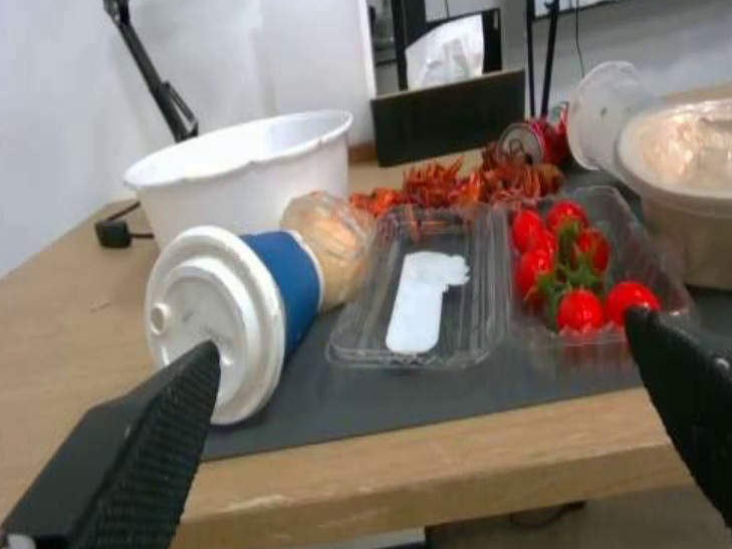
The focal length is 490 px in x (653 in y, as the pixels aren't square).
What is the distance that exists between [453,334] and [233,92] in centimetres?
62.8

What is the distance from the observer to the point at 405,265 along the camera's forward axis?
1.267 feet

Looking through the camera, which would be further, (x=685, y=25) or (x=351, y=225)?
(x=685, y=25)

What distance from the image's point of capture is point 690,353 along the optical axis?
9.3cm

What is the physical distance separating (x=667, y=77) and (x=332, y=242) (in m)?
3.099

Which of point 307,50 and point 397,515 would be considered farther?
point 307,50

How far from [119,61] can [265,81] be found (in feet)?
0.769

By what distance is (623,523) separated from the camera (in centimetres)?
107.0

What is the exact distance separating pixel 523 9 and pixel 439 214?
2403mm

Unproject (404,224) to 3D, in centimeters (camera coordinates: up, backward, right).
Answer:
(3.3, -44.4, 3.6)

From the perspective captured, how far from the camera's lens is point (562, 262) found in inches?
13.17

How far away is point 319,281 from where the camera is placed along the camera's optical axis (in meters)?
0.358

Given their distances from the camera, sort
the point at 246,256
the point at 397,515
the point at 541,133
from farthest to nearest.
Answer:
1. the point at 541,133
2. the point at 246,256
3. the point at 397,515

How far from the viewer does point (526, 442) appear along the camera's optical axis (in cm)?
23.2

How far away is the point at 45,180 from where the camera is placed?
33.46 inches

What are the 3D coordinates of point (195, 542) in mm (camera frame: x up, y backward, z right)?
(-98, -235, -83)

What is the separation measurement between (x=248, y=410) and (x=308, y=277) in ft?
0.302

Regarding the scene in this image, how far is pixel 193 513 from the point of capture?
235 millimetres

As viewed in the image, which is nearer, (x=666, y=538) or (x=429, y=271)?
(x=429, y=271)

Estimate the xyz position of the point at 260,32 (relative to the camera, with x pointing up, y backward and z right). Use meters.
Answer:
(0.285, -0.783, -0.164)

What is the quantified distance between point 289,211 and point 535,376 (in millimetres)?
206

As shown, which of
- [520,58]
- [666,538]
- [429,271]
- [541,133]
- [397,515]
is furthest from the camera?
[520,58]

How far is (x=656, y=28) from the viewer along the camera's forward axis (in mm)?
2710
